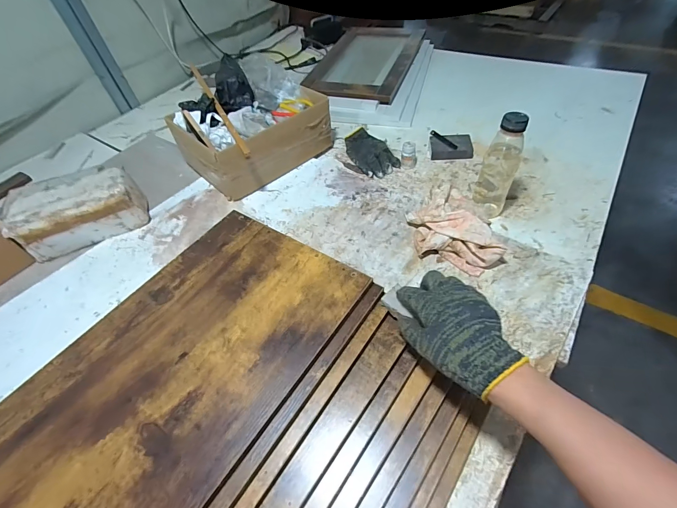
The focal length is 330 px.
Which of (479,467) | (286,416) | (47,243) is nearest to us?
(286,416)

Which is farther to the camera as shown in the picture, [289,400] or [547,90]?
[547,90]

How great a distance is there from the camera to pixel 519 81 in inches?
42.51

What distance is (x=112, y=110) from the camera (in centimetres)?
109.0

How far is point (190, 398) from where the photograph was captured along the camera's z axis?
36.3 cm

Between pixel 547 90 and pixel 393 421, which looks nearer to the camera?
pixel 393 421

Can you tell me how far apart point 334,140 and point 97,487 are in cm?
84.4

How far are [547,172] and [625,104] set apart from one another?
0.415m

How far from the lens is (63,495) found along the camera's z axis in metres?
0.315

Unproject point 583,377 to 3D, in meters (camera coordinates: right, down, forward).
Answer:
(1.025, 0.517, 1.381)

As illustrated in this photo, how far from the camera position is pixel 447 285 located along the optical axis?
373 millimetres

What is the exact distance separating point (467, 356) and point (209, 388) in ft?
0.911

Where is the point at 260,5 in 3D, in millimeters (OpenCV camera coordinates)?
(-335, -1072, 1424)

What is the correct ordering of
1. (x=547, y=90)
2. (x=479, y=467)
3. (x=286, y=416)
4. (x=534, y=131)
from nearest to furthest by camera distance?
(x=286, y=416), (x=479, y=467), (x=534, y=131), (x=547, y=90)

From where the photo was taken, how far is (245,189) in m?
0.759

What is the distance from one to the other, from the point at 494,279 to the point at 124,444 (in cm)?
55.8

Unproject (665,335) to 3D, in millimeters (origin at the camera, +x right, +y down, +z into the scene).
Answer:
(1271, 317, 1284)

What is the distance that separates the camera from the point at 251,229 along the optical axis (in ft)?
1.728

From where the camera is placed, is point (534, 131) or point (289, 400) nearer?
point (289, 400)

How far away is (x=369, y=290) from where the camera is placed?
44.0cm

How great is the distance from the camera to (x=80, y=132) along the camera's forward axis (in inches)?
41.47

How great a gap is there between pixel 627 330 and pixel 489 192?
4.041 ft

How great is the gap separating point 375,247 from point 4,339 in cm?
68.2
